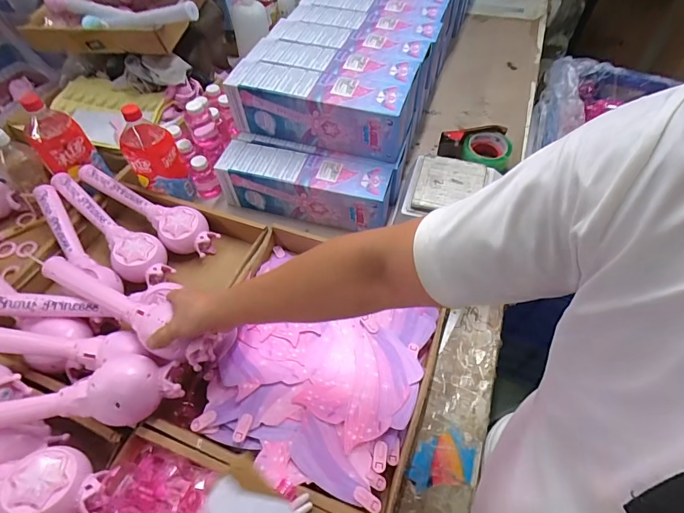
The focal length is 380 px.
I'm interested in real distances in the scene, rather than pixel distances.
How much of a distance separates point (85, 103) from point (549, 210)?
3.717ft

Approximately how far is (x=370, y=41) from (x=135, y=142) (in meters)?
0.512

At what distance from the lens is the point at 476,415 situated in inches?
22.26

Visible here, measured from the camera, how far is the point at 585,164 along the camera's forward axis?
0.204 m

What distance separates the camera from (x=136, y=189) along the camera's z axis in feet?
2.605

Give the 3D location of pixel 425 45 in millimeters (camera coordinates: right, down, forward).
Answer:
(172, -432, 784)

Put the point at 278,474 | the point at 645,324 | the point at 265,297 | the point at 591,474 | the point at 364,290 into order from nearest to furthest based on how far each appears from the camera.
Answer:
the point at 645,324
the point at 591,474
the point at 364,290
the point at 265,297
the point at 278,474

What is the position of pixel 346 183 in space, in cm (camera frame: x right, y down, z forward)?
(0.9, -13.7, 71.4)

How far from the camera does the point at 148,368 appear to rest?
500 millimetres

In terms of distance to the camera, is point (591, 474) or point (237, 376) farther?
point (237, 376)

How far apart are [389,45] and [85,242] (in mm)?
727

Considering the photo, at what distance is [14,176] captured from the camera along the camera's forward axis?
2.396 ft

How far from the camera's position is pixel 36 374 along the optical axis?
56.4cm

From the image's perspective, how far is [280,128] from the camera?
76.1 cm

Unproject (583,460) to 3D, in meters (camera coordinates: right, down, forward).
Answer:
(0.149, 0.126, 0.236)

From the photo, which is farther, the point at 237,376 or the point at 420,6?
the point at 420,6

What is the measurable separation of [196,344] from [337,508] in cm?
27.3

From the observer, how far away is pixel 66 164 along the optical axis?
761 mm

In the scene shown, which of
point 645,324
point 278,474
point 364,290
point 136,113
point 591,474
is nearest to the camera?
point 645,324

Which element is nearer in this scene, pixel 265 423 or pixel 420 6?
pixel 265 423

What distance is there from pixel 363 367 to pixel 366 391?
35mm

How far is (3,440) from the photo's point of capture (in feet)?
1.576

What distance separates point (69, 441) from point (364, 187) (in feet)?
1.950
